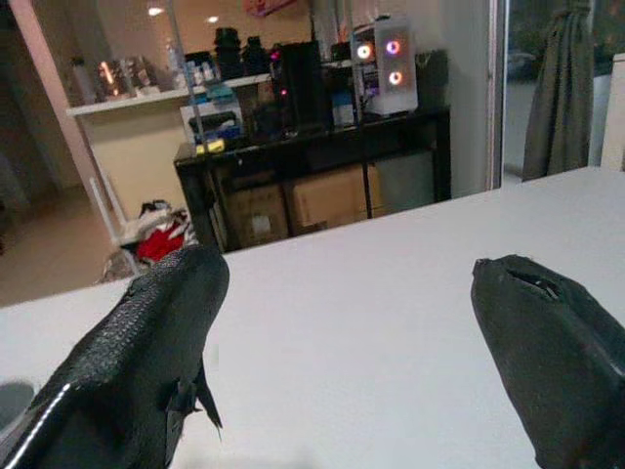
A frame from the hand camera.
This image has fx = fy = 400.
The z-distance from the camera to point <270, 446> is 31 centimetres.
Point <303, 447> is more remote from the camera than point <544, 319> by 23 centimetres.
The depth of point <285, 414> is 33 centimetres.
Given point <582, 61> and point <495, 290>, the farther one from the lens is point <582, 61>.
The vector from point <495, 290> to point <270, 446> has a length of 27 centimetres.
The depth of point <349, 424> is 31 centimetres.
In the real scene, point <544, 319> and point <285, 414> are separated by 30 centimetres, point to point.
